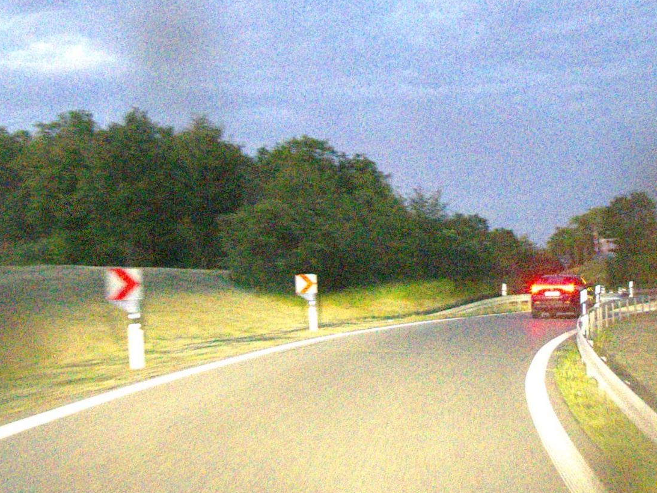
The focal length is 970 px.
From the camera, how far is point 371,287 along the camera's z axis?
135 feet

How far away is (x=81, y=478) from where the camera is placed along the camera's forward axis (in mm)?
7478

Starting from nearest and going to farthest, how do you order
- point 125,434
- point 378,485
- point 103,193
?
1. point 378,485
2. point 125,434
3. point 103,193

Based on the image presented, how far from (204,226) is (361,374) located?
32.2 meters

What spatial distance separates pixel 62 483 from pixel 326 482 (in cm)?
199

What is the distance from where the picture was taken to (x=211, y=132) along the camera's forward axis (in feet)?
155

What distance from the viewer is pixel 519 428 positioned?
10311mm

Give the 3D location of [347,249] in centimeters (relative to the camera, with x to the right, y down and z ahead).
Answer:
(79, 12, 4087)

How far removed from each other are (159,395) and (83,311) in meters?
10.3

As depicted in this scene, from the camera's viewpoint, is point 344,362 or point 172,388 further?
point 344,362

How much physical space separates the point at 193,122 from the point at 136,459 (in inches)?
1600

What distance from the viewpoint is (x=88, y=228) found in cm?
4735

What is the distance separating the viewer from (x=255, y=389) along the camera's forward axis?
1379 cm

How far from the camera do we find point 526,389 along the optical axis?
14172 millimetres

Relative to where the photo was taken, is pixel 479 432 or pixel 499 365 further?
pixel 499 365

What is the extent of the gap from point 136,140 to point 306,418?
101 ft

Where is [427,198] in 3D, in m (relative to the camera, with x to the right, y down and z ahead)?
(6.91, -3.20, 67.41)

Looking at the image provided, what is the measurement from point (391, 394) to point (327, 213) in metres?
27.9

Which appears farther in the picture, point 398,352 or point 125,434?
point 398,352

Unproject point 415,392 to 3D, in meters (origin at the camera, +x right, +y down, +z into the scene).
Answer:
(1.22, 1.95, 13.56)

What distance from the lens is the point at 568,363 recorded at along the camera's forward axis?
1805 centimetres

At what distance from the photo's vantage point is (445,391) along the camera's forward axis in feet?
45.2

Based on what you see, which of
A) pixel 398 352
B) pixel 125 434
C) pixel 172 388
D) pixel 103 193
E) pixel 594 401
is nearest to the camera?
pixel 125 434
